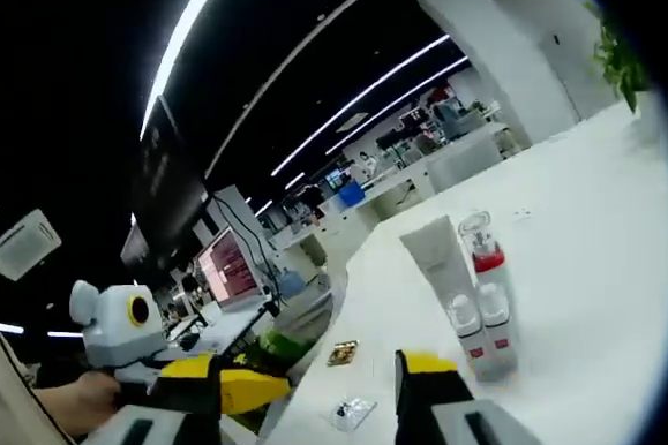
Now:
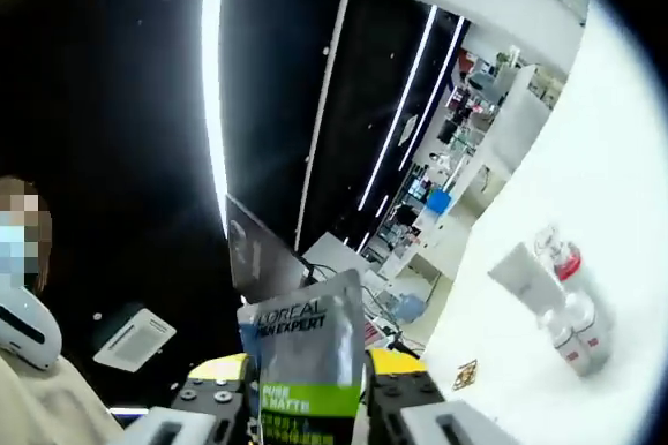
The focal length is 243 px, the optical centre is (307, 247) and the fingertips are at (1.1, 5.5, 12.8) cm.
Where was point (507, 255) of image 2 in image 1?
[427, 224]
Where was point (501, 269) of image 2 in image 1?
[416, 238]
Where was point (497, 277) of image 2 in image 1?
[410, 245]
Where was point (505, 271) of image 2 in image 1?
[421, 242]
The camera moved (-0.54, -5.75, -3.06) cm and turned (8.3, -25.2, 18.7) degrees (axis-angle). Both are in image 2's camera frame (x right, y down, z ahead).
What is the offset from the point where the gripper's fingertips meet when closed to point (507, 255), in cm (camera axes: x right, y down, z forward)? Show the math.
Match in image 1: (427, 224)
Lens distortion: too large to triangulate
Depth ≈ 18.6 cm
Right of the camera ≈ 20.5 cm
Down from the camera ≈ 0.8 cm
Offset = (right, down, depth) - fingertips = (20.5, 0.8, 18.6) - (1.1, 5.5, 12.8) = (19.4, -4.7, 5.8) cm
Between the fingers? no
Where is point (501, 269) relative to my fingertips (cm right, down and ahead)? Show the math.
Match in image 1: (416, 238)
Lens distortion: too large to triangulate
Depth ≈ 19.6 cm
Right of the camera ≈ 20.6 cm
Down from the camera ≈ 2.3 cm
Offset = (right, down, depth) - fingertips = (20.6, 2.3, 19.6) - (1.1, 5.5, 12.8) = (19.5, -3.2, 6.8) cm
Between the fingers? no
